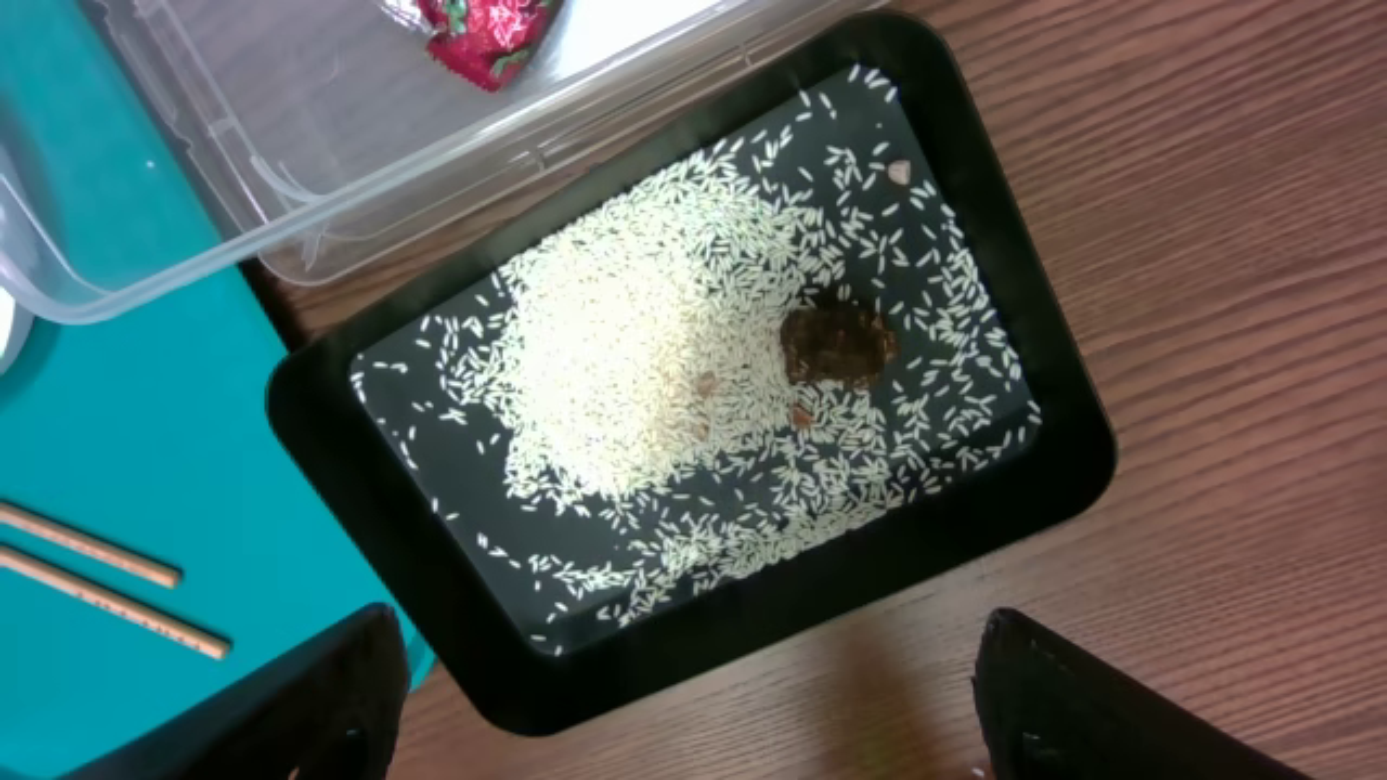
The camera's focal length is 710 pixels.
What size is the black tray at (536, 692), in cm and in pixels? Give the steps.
Physical span ~ 27.1 cm
Opposite edges: (371, 562), (1026, 235)
Span in pixels = sqrt((1026 - 371)**2 + (562 - 235)**2) = 732 px
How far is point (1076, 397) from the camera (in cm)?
25.2
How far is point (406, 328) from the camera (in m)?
0.290
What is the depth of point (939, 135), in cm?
24.7
